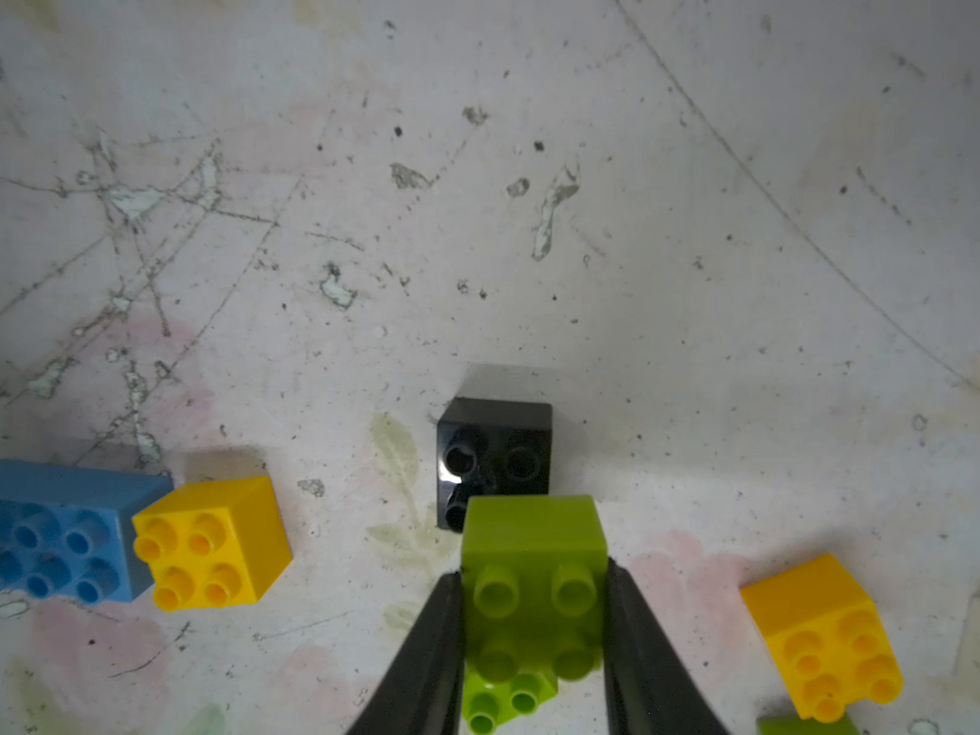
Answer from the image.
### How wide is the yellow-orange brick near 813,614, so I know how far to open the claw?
3.1 centimetres

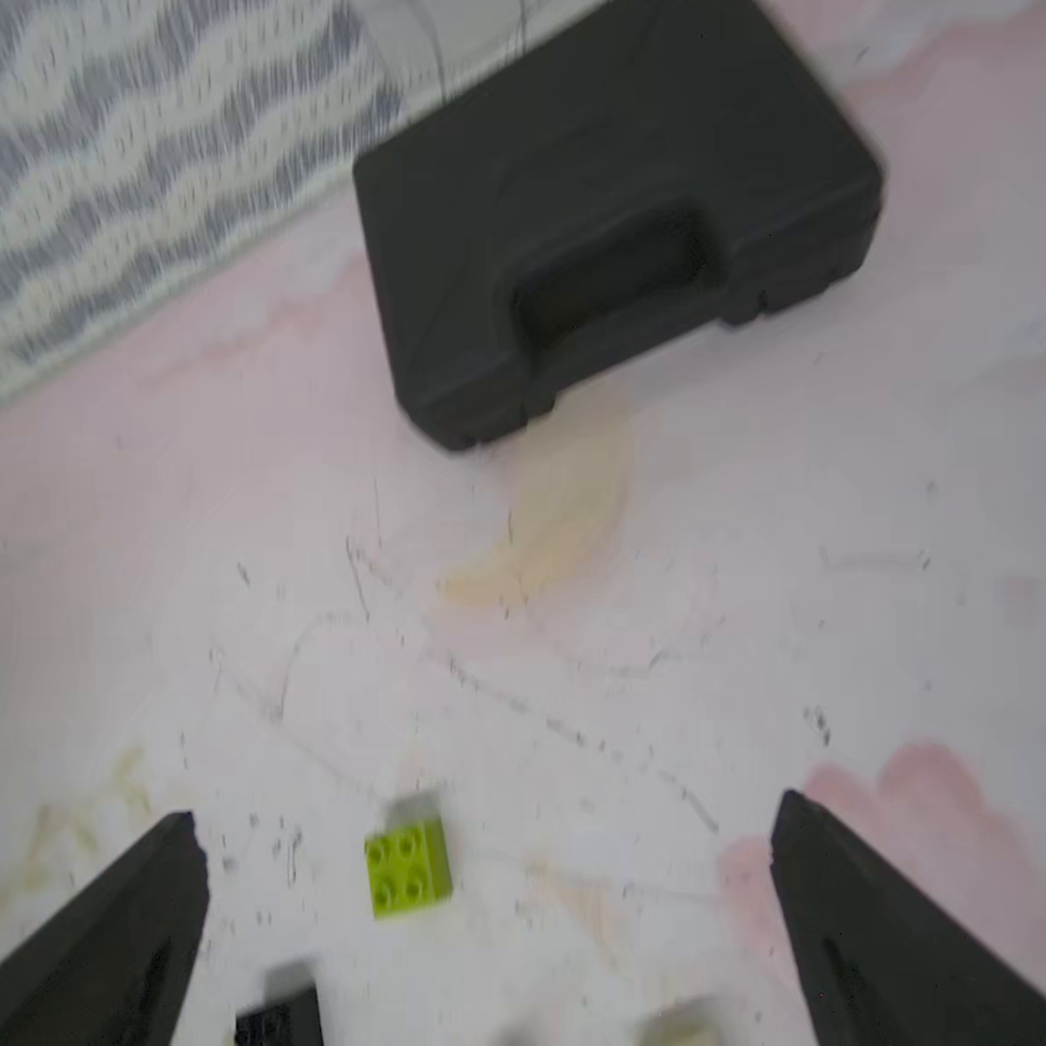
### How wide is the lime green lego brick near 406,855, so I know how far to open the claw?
3.7 centimetres

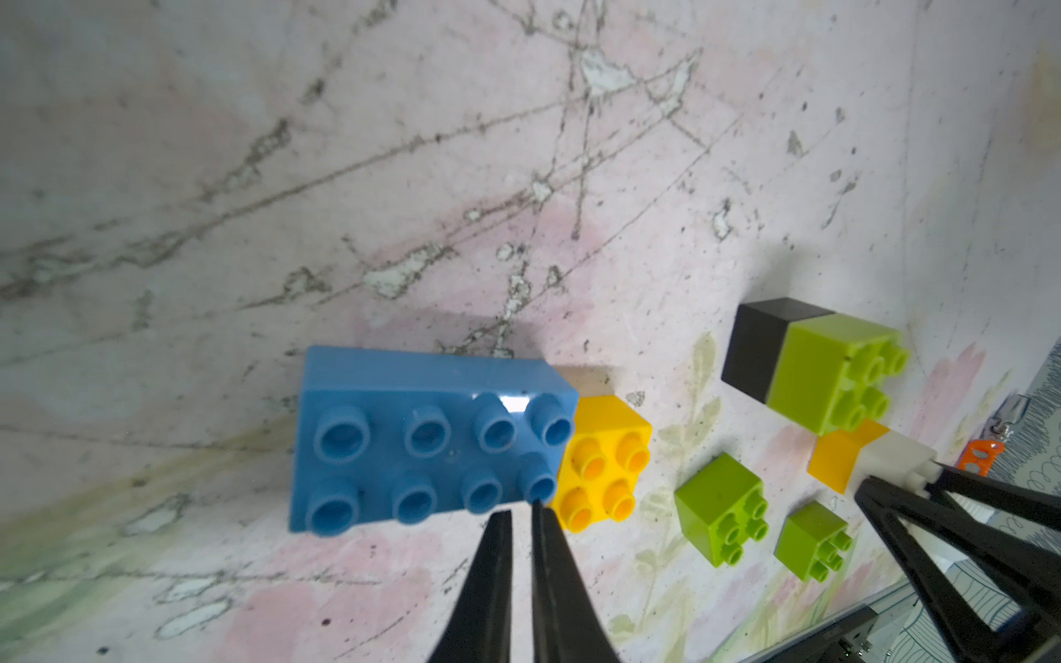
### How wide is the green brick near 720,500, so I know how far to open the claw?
4.0 centimetres

